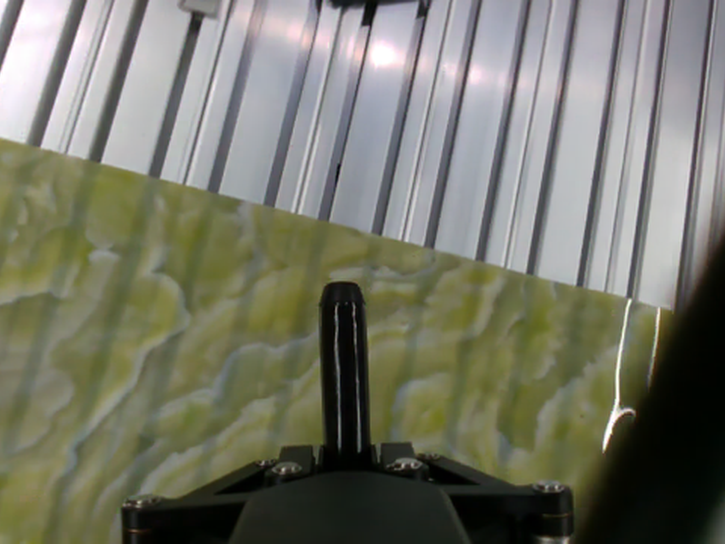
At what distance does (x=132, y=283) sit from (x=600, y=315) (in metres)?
0.330

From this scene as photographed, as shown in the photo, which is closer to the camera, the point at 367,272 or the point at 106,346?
the point at 106,346

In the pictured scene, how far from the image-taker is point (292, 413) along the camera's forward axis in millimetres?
450

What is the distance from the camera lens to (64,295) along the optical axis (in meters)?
0.437

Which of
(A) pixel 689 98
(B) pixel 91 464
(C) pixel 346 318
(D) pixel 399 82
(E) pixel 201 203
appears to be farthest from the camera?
(A) pixel 689 98

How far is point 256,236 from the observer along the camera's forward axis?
46.6 cm

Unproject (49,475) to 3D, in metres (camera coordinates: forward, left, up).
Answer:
(0.417, 0.193, -0.125)

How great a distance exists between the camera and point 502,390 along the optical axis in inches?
18.82

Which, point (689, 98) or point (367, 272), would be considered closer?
point (367, 272)

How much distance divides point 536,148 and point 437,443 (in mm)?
231

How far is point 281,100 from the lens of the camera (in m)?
0.489

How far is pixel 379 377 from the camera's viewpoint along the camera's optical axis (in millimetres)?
465

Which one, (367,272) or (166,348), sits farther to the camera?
(367,272)

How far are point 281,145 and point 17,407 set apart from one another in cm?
24.2

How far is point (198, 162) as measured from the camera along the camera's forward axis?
1.542 ft

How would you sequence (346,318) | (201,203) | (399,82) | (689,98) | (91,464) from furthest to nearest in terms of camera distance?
(689,98), (399,82), (201,203), (91,464), (346,318)

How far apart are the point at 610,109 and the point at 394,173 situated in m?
0.181

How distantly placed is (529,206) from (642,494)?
8.64 inches

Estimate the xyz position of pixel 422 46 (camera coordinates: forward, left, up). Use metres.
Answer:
(0.516, -0.045, 0.169)

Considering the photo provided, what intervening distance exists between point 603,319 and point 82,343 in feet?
1.183

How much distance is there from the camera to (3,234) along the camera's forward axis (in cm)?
43.7

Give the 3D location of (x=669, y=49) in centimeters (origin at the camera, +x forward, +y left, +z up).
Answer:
(55.3, -24.5, 17.8)

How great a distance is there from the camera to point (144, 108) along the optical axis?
0.470 m
